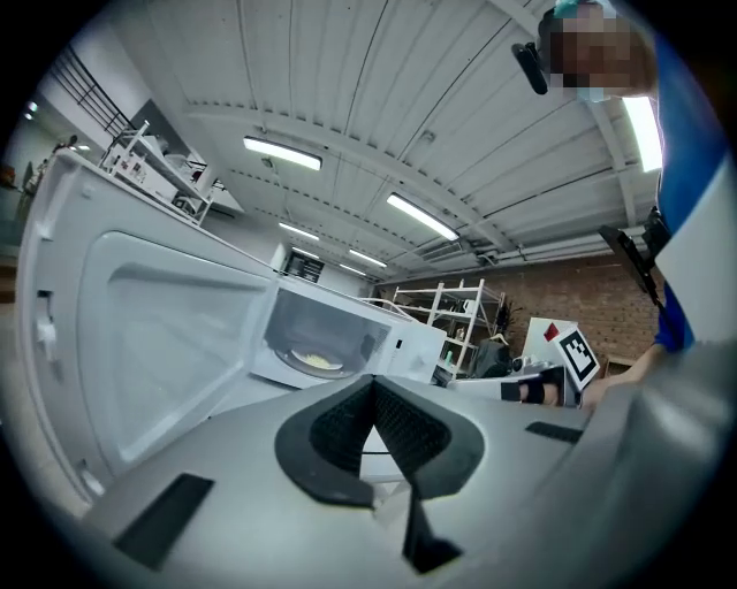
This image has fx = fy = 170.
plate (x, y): <314, 361>
